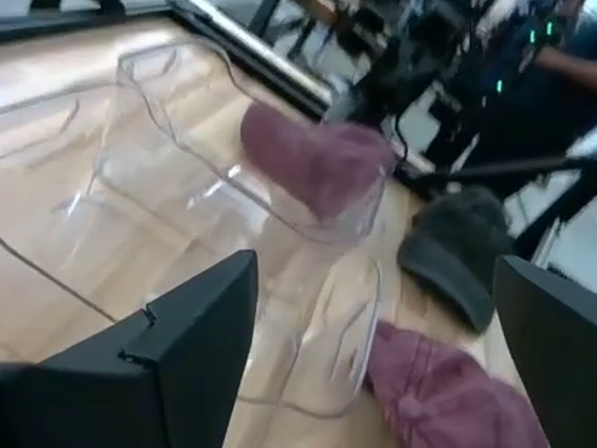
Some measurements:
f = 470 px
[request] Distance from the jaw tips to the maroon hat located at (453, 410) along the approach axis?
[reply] 0.183 meters
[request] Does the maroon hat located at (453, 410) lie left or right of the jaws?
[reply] right
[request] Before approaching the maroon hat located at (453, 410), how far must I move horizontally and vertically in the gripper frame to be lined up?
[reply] right 0.071 meters, down 0.221 meters
